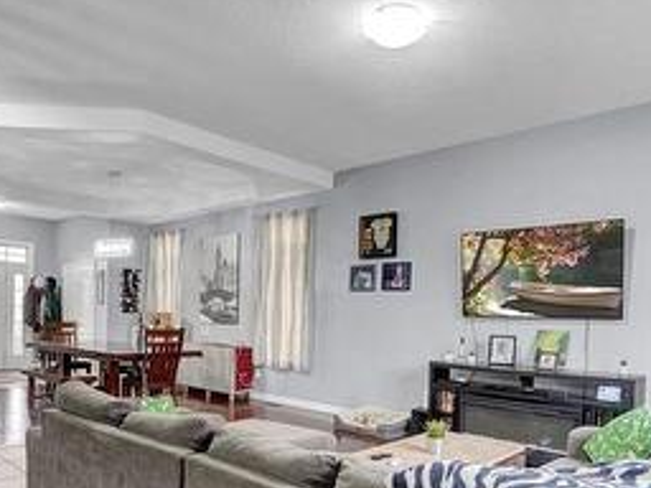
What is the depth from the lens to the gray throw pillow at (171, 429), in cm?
200.6
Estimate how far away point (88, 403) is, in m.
2.45
